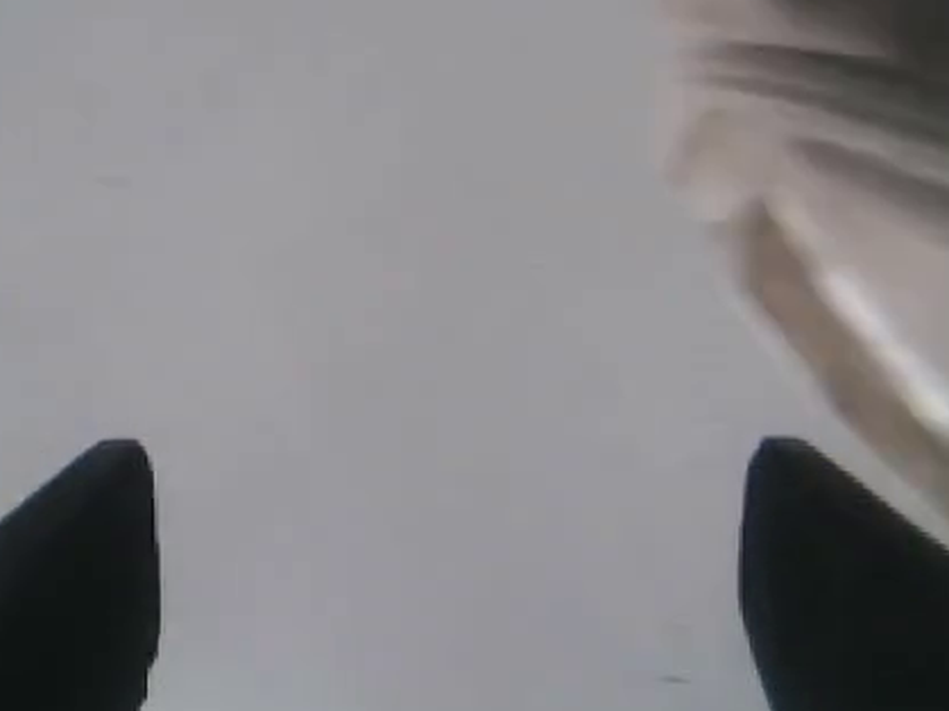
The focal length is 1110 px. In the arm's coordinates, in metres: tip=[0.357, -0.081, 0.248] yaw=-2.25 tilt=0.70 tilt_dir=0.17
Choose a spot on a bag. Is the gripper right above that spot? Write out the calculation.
Bag: pixel (913, 69)
Going straight down, the gripper lands at: (882, 389)
Gap right in the image ~ 0.017 m
Gap up in the image ~ 0.083 m
Image right, in the arm's axes = (cos(yaw), sin(yaw)) = (cos(-2.25), sin(-2.25)) = (-0.628, -0.778)
Image up, in the arm's axes = (-sin(yaw), cos(yaw)) = (0.778, -0.628)
Move = gap right * image right + gap up * image up = 0.017 * (-0.628, -0.778) + 0.083 * (0.778, -0.628) = (0.054, -0.065) m
Target = tip + move = (0.357, -0.081) + (0.054, -0.065) = (0.411, -0.146) m
Distance to move = sqrt(0.054**2 + (-0.065)**2) = 0.085 m
Lined up (within 0.02 m)? 0.085 >= 0.02, so no
